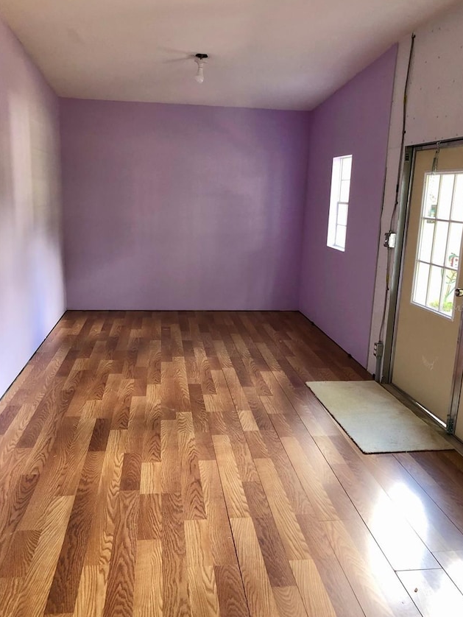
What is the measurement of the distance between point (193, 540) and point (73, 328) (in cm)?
357

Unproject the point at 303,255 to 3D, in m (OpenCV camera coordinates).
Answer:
(0.91, -0.67, 6.24)

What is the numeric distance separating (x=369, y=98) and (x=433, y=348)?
7.33 feet

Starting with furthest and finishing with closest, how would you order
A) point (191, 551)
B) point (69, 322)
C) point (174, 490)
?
point (69, 322), point (174, 490), point (191, 551)

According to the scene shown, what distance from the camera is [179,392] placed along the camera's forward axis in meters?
3.64

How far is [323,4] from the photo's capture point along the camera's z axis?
290 centimetres

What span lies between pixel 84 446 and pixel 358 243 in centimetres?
291

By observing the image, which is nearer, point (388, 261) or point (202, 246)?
point (388, 261)

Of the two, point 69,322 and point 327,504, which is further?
point 69,322

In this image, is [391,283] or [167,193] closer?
[391,283]

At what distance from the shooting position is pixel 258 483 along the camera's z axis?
254 cm

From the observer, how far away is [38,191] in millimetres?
4527

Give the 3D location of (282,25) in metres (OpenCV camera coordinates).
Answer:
(0.34, -1.87, 3.26)

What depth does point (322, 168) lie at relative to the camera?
18.3 feet

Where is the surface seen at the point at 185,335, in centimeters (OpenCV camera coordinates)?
(-48, 28, 515)

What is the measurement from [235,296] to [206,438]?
3.51 meters

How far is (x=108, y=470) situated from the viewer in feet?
8.55

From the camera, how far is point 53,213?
5.25 metres

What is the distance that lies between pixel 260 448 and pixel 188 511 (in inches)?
28.0

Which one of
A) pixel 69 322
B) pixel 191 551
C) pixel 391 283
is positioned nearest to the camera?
pixel 191 551

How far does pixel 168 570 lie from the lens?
1.93 m

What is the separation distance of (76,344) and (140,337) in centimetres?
63

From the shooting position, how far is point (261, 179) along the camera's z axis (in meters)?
6.08
